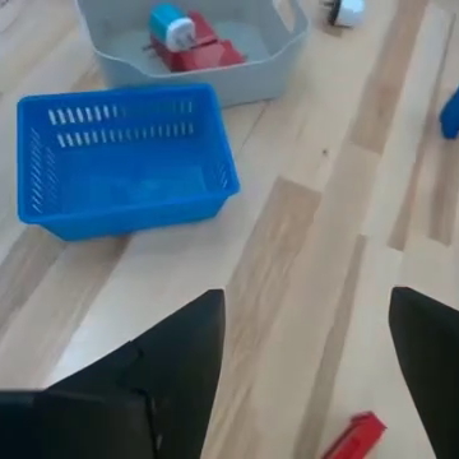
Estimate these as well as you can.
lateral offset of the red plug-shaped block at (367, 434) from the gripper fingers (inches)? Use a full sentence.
In the left-right direction, the red plug-shaped block at (367, 434) is displaced from the claw by 2.0 inches right.

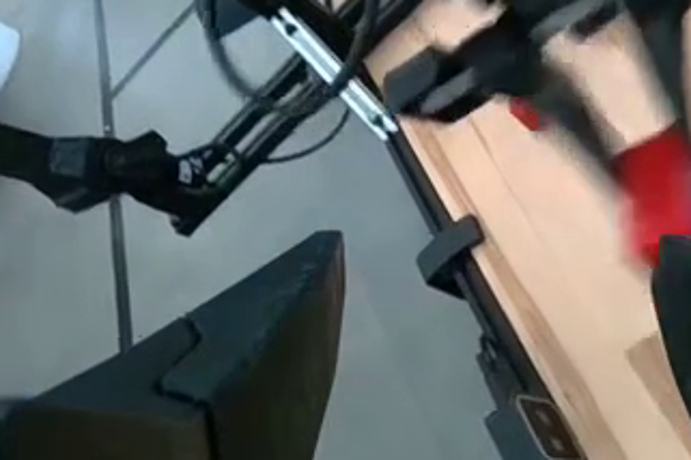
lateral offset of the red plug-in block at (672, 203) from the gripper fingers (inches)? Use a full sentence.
In the left-right direction, the red plug-in block at (672, 203) is displaced from the claw by 2.9 inches right.

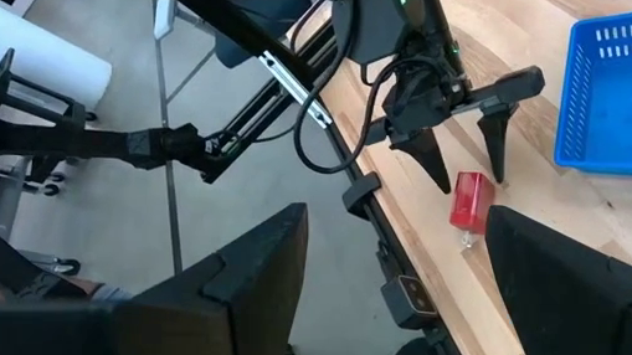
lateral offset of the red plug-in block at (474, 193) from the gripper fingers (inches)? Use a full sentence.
In the left-right direction, the red plug-in block at (474, 193) is displaced from the claw by 4.1 inches right.

